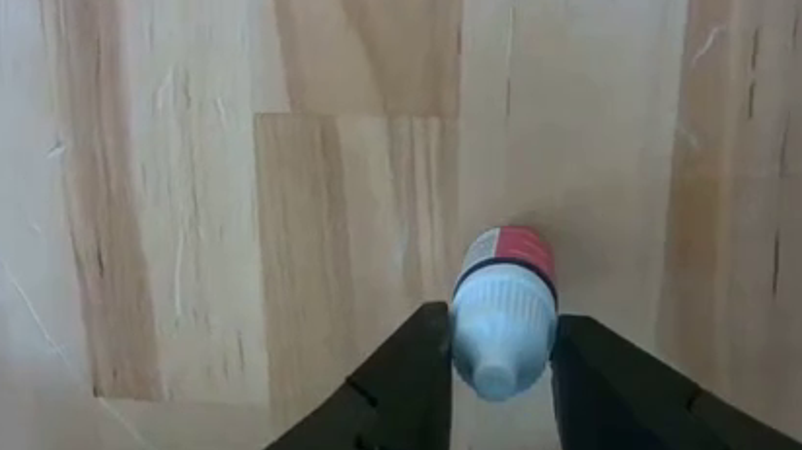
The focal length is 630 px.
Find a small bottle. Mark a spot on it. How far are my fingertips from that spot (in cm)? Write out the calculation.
Where the fingertips would meet: at (509, 335), depth ≈ 11.0 cm
Small bottle: at (501, 312), depth ≈ 10.0 cm
Forward = object depth − fingertip depth = 10.0 − 11.0 = -1.0 cm
Right of the fingertips ≈ -0.2 cm
Down from the fingertips ≈ -0.5 cm
Distance = √(forward² + right² + down²) = √((-1.0)² + (-0.2)² + (-0.5)²) = 1.1 cm
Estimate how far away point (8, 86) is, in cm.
13.3
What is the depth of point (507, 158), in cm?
13.1
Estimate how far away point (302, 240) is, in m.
0.138
